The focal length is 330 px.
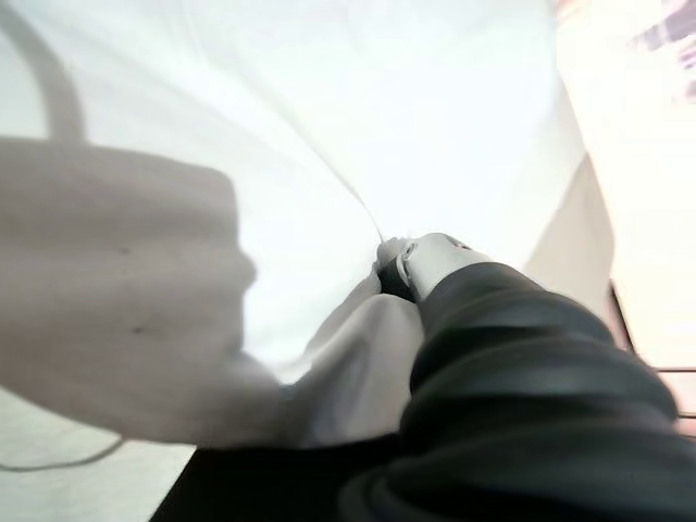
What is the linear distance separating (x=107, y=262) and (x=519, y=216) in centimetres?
52.3

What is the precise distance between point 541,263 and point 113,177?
620 millimetres

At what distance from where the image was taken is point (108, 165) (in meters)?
0.143

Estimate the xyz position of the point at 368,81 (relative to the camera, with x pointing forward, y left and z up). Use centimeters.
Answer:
(28.7, -2.0, 15.7)

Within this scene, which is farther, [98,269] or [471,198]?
[471,198]

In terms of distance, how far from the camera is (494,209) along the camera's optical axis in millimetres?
437

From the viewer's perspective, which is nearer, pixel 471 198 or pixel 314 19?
pixel 314 19

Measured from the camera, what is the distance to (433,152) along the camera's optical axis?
0.350m

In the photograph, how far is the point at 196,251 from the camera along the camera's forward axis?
0.162m

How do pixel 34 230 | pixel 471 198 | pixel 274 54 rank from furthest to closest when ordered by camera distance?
pixel 471 198 > pixel 274 54 > pixel 34 230

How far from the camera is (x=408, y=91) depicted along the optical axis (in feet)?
1.063

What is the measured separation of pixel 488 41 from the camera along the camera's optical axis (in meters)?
0.429

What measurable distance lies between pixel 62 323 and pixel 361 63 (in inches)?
10.78

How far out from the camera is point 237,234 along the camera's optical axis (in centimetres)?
17.8

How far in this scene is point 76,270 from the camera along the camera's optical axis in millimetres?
131

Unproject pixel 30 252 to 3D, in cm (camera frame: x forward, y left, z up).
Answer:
(12.5, 11.8, 0.5)

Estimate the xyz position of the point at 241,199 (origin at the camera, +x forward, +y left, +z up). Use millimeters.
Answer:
(182, 56, 36)

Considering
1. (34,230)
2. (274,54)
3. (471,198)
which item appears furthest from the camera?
(471,198)

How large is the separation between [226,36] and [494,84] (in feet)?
1.203

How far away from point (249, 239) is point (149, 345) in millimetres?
70

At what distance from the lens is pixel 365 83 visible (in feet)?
0.933

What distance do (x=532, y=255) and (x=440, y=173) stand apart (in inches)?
11.39

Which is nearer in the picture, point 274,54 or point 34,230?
point 34,230
